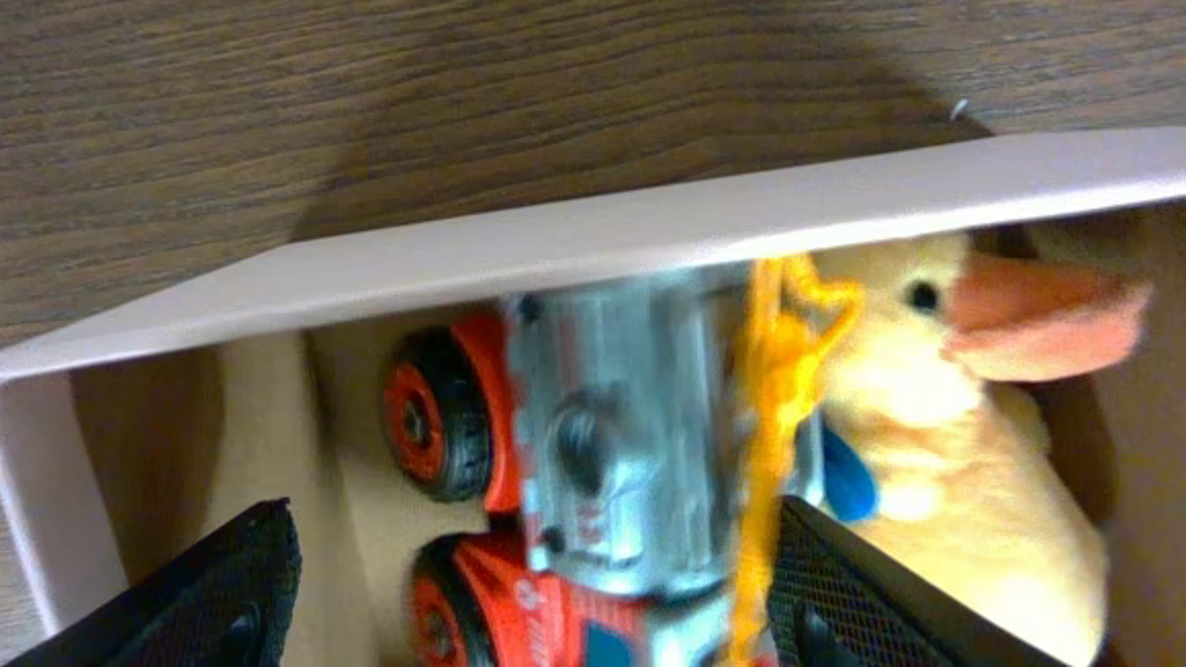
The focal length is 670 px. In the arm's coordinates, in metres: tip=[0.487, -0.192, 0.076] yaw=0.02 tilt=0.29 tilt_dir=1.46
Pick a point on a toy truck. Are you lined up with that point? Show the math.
Toy truck: pixel (610, 346)
Spot straight below the gripper: (519, 376)
Gap right in the picture ≈ 0.013 m
Gap up in the picture ≈ 0.024 m
Picture right, in the arm's axes = (cos(yaw), sin(yaw)) = (cos(0.02), sin(0.02)) = (1.000, 0.020)
Picture up, in the arm's axes = (-sin(yaw), cos(yaw)) = (-0.020, 1.000)
Move = gap right × picture right + gap up × picture up = 0.013 × (1.000, 0.020) + 0.024 × (-0.020, 1.000) = (0.013, 0.024) m
New position = tip + move = (0.487, -0.192) + (0.013, 0.024) = (0.500, -0.168) m
Length of the move = √(0.013² + 0.024²) = 0.027 m
Lined up (within 0.02 m)? 0.027 ≥ 0.02, so no
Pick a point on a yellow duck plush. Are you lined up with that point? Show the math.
Yellow duck plush: pixel (974, 318)
Spot straight below the gripper: (519, 376)
Gap right in the picture ≈ 0.087 m
Gap up in the picture ≈ 0.025 m
Picture right, in the arm's axes = (cos(yaw), sin(yaw)) = (cos(0.02), sin(0.02)) = (1.000, 0.020)
Picture up, in the arm's axes = (-sin(yaw), cos(yaw)) = (-0.020, 1.000)
Move = gap right × picture right + gap up × picture up = 0.087 × (1.000, 0.020) + 0.025 × (-0.020, 1.000) = (0.086, 0.027) m
New position = tip + move = (0.487, -0.192) + (0.086, 0.027) = (0.573, -0.165) m
Length of the move = √(0.086² + 0.027²) = 0.090 m
Lined up (within 0.02 m)? 0.090 ≥ 0.02, so no
